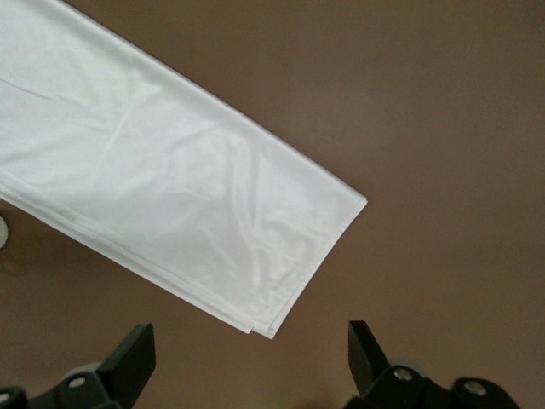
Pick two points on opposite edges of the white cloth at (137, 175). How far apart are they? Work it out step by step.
True span ≈ 35.1 cm
Edge pixels: (93, 248), (194, 84)
Span in the image = √((194 - 93)² + (248 - 84)²) = 193 px
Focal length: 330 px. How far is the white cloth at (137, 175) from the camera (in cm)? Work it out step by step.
Depth = focal length · true span / span in the image = 330 · 35.1 / 193 = 60.0 cm
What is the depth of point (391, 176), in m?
0.616
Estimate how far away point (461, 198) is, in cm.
62.9
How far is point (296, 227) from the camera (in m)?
0.619
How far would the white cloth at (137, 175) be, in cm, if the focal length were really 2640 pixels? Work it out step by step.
Depth = focal length · true span / span in the image = 2640 · 35.1 / 193 = 480.1 cm
